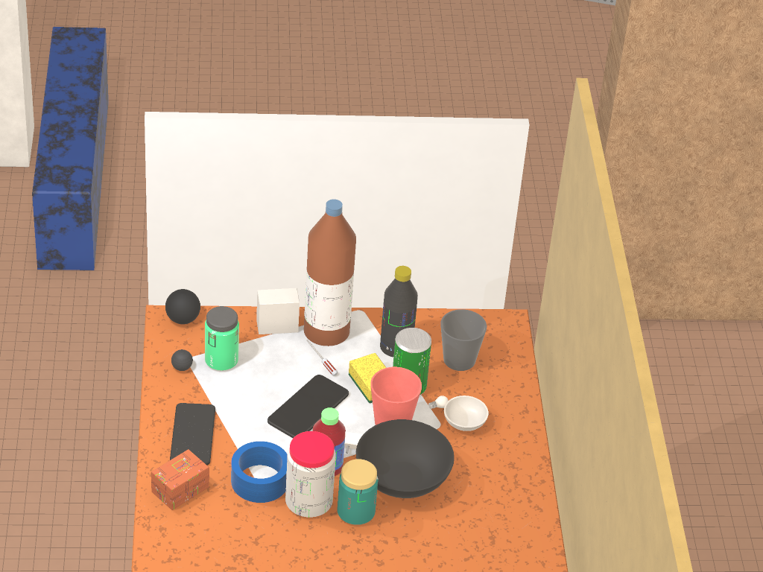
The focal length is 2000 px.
The jar near (310, 474) — depth in metres? -> About 3.38 metres
How far does the ball near (182, 306) lie from the point of view of this shot in metres? -> About 3.75 metres
What's the distance to the box near (278, 310) from the camera position in metres? -> About 3.76 metres
Compute the depth of the spot at pixel (502, 427) in camera coordinates. Give it in metres. -> About 3.65 metres
How far is the spot at pixel (249, 300) from where the picture was taken in metres? -> About 4.25 metres
For the log: distance between the box near (278, 310) and the spot at pixel (416, 488) in metres? -> About 0.47 metres
What's the depth to the spot at pixel (691, 124) in metres? -> About 4.46 metres
Please tell me the depth of the spot at pixel (416, 488) as seen from the camera. Give it in metres. -> About 3.52 metres
